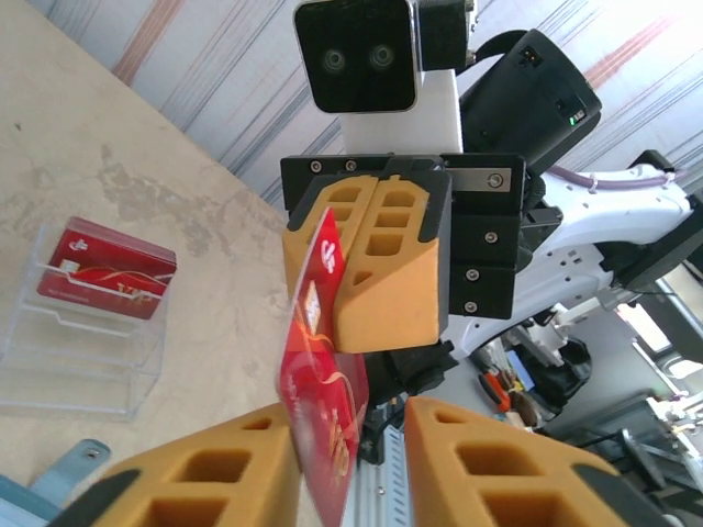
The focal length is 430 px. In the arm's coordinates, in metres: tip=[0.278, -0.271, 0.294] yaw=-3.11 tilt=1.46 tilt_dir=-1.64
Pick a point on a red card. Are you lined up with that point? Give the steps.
Red card: at (323, 384)
Where the gripper would land if lowered vertically: (332, 428)
Gap right in the picture ≈ -0.007 m
Gap up in the picture ≈ 0.005 m
Picture right, in the arm's axes = (cos(yaw), sin(yaw)) = (cos(-3.11), sin(-3.11)) = (-1.000, -0.032)
Picture up, in the arm's axes = (-sin(yaw), cos(yaw)) = (0.032, -1.000)
Move = gap right · picture right + gap up · picture up = -0.007 · (-1.000, -0.032) + 0.005 · (0.032, -1.000) = (0.007, -0.005) m
New position = tip + move = (0.278, -0.271) + (0.007, -0.005) = (0.285, -0.276) m
Length of the move = √(0.007² + (-0.005)²) = 0.009 m
Lined up (within 0.02 m)? 0.009 < 0.02, so yes
